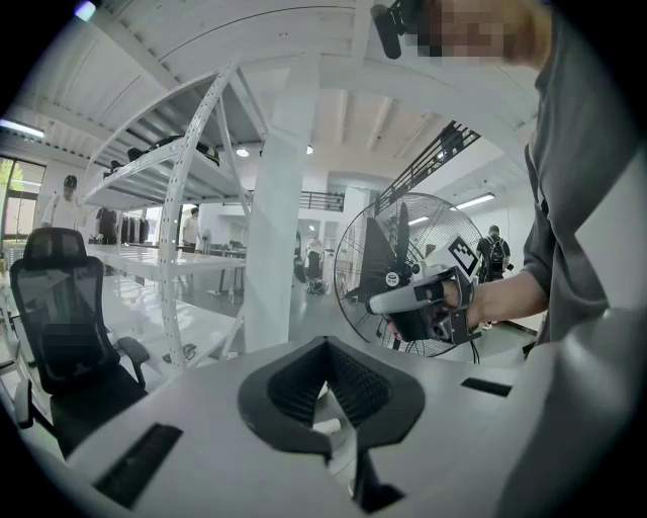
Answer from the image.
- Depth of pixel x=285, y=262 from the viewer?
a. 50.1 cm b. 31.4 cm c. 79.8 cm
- c
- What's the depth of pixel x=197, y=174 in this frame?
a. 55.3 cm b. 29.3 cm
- a
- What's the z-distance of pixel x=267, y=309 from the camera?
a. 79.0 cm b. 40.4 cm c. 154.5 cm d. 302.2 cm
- a
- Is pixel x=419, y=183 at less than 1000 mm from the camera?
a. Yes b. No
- b
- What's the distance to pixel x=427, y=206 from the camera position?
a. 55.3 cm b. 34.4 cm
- a
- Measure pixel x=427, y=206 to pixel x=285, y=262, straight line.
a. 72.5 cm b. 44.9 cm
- a
